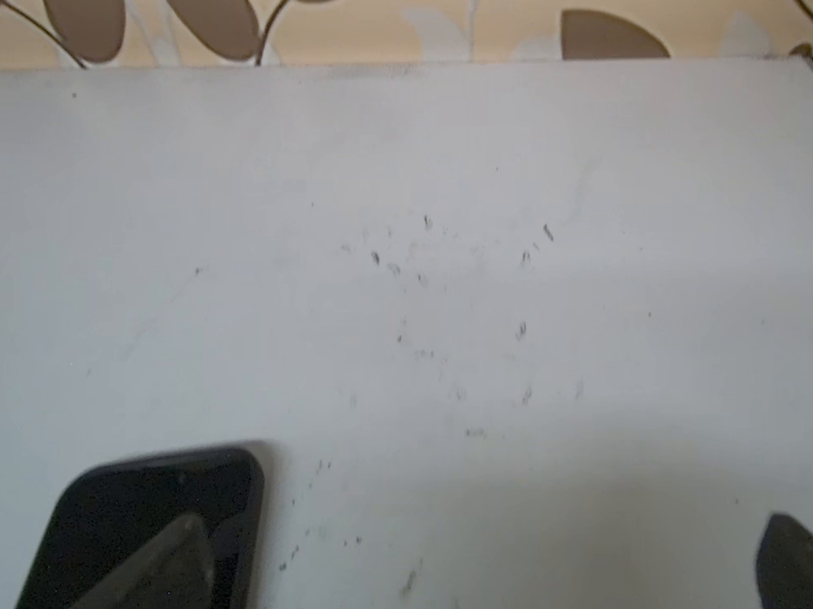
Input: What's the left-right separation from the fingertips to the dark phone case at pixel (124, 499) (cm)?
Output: left: 13.2 centimeters
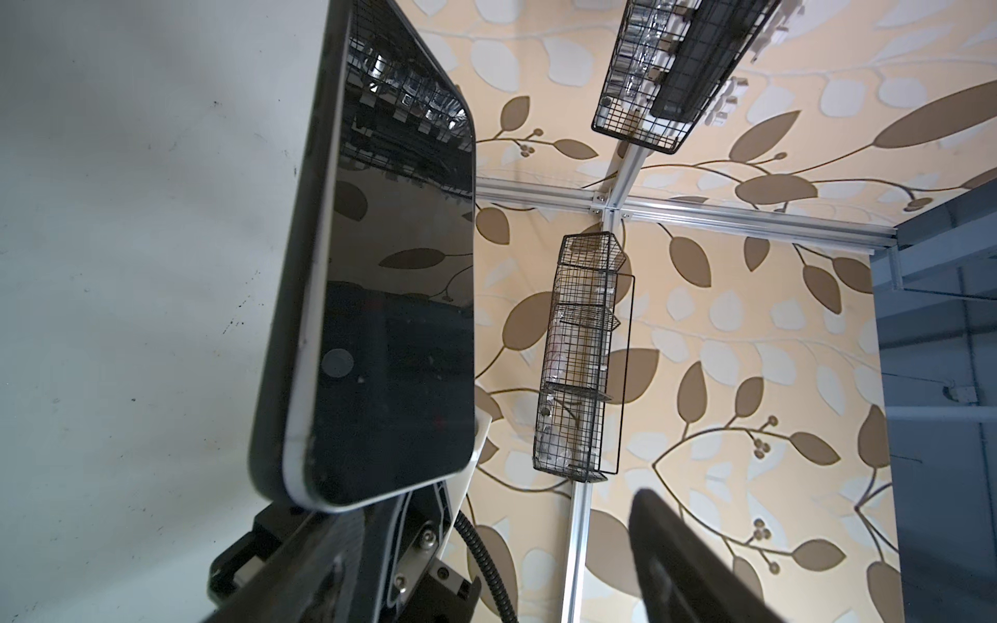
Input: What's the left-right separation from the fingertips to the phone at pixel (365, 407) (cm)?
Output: left: 3.2 centimeters
